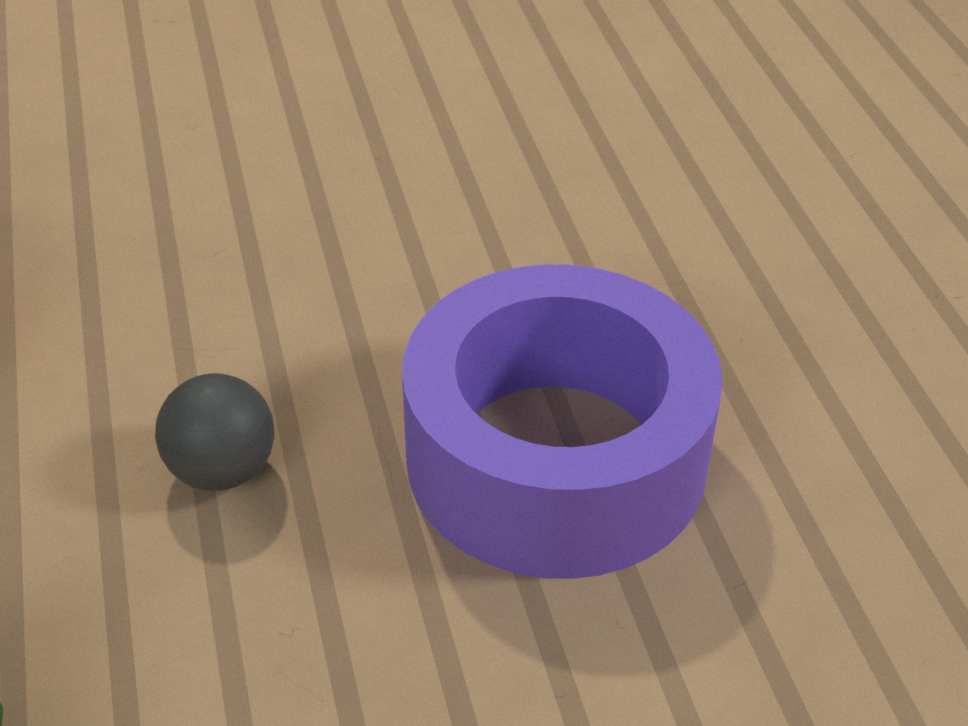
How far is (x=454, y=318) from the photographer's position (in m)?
0.519

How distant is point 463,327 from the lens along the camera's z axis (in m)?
0.516

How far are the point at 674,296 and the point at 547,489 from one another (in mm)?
168

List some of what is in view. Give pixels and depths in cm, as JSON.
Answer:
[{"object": "ball", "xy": [214, 431], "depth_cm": 49.2}]

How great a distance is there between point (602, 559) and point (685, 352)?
81mm

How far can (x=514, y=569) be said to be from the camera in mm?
494

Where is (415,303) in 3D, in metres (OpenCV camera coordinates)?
(-0.029, -0.025, 0.596)

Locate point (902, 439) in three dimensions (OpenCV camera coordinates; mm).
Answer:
(161, 29, 543)

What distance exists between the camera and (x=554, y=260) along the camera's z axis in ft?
2.024

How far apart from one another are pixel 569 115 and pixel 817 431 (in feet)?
0.750

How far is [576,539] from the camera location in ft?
1.570

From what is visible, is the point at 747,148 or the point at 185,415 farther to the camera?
the point at 747,148

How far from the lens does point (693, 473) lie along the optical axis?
1.603 ft

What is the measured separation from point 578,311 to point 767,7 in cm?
31.9

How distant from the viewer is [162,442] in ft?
1.639

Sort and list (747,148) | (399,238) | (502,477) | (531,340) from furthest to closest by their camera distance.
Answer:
(747,148), (399,238), (531,340), (502,477)

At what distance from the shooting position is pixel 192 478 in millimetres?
500

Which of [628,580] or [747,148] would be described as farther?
[747,148]
